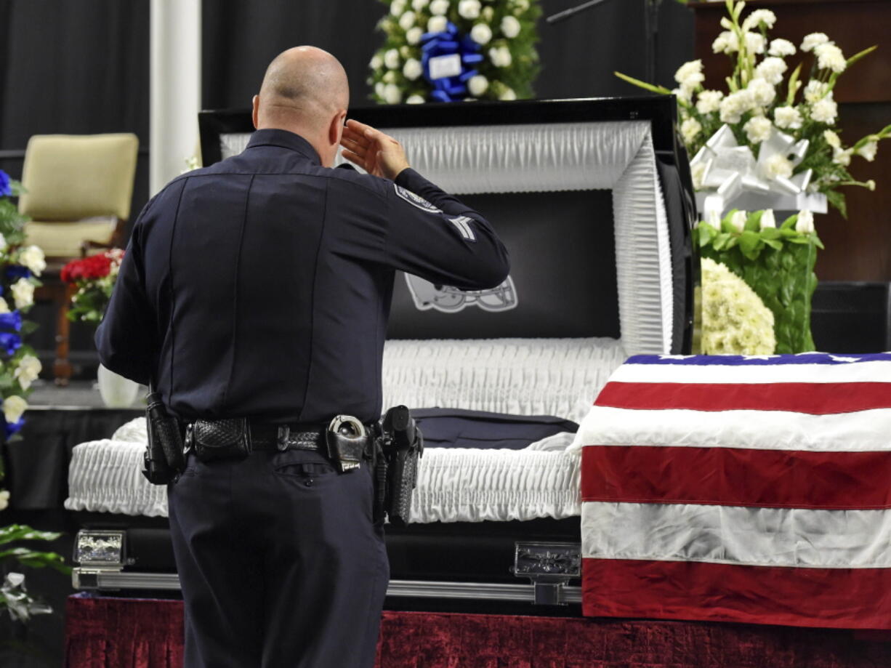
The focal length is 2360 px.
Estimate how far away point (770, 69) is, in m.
7.145
